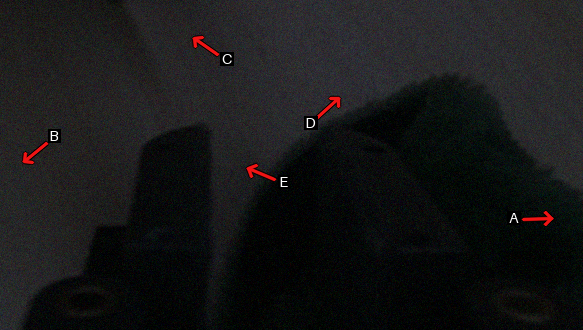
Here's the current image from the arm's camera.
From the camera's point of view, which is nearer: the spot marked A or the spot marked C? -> The spot marked A.
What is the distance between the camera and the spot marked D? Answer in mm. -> About 129mm.
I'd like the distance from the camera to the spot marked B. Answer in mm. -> About 119mm.
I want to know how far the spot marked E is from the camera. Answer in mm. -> About 123mm.
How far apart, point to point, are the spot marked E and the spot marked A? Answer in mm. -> About 53mm.
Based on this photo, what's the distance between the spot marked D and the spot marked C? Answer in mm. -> About 28mm.
